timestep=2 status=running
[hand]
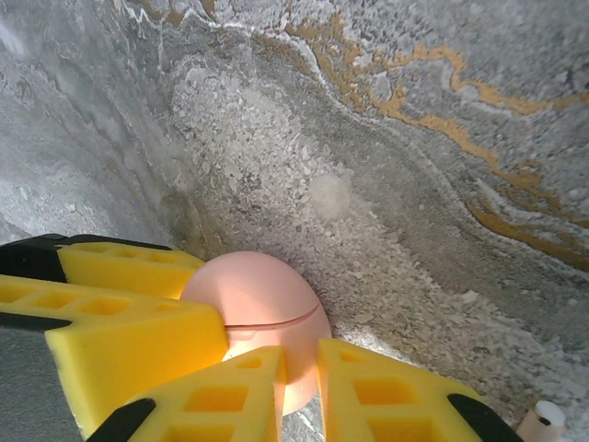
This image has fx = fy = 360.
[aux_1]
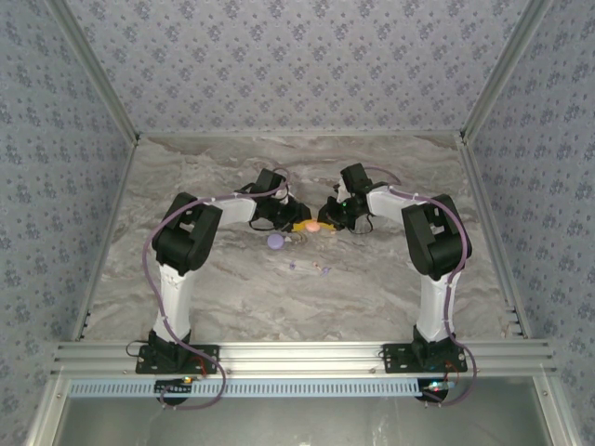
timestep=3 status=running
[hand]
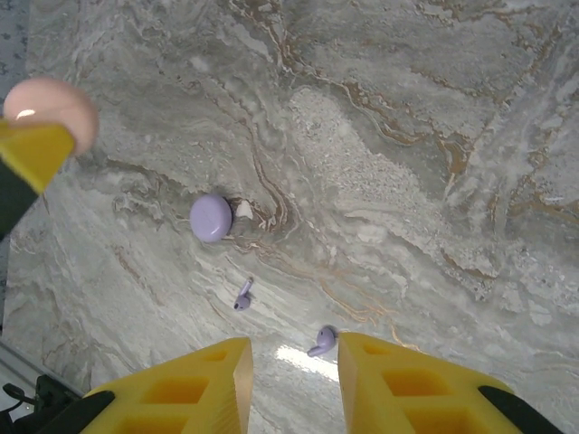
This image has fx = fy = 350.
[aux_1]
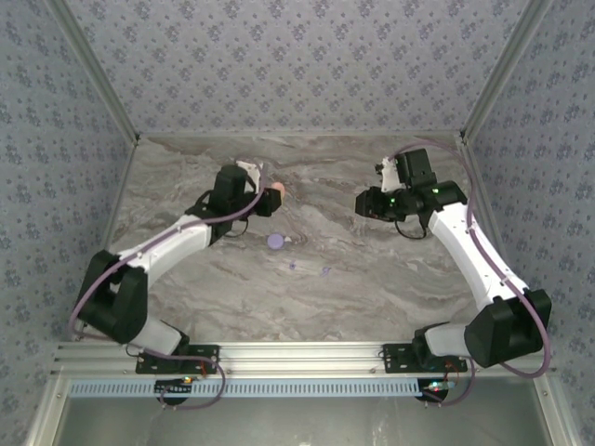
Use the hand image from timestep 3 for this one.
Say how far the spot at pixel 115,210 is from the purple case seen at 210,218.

7.6 inches.

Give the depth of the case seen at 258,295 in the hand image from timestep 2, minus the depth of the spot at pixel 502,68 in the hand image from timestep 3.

-5.8 inches.

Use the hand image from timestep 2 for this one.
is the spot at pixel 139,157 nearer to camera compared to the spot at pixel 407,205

No.

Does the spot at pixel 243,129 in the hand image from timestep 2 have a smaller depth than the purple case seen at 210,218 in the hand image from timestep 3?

Yes.

